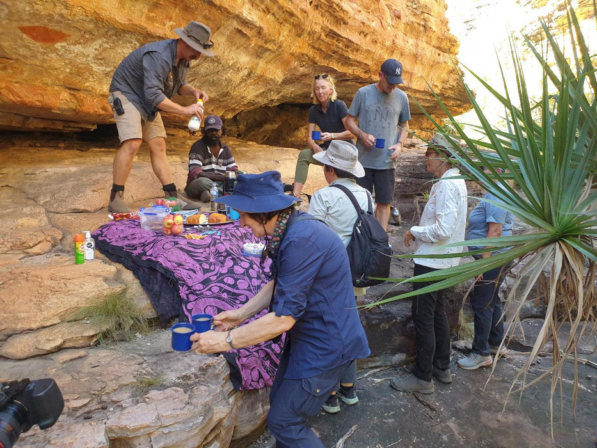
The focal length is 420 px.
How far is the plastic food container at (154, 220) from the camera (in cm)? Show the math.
Edge pixels: (138, 212), (169, 212)
True size: about 28.9 cm
Size in the image = 169 - 138 = 31 px
Distance = focal length * true size / size in the image = 420 * 28.9 / 31 = 391.5 cm
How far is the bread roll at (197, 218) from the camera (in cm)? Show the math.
Edge pixels: (186, 220), (207, 218)
True size: about 21.3 cm
Size in the image = sqrt((207 - 186)^2 + (220 - 218)^2) = 21 px
Distance = focal length * true size / size in the image = 420 * 21.3 / 21 = 426.0 cm
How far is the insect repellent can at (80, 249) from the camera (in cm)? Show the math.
Edge pixels: (78, 233), (79, 264)
True size: about 25.2 cm
Size in the image = sqrt((79 - 78)^2 + (264 - 233)^2) = 31 px
Distance = focal length * true size / size in the image = 420 * 25.2 / 31 = 341.4 cm
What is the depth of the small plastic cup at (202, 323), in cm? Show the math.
Edge pixels: (191, 323), (212, 323)
True size: about 11.2 cm
Size in the image = 212 - 191 = 21 px
Distance = focal length * true size / size in the image = 420 * 11.2 / 21 = 224.0 cm
